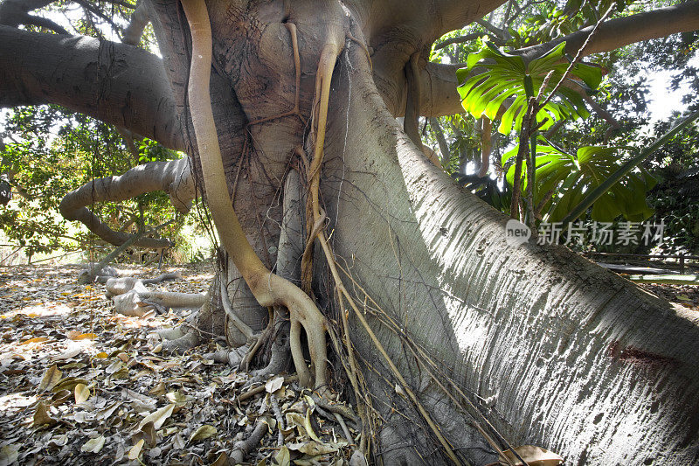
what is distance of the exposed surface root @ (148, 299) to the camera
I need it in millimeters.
Estimated at 3987 mm.
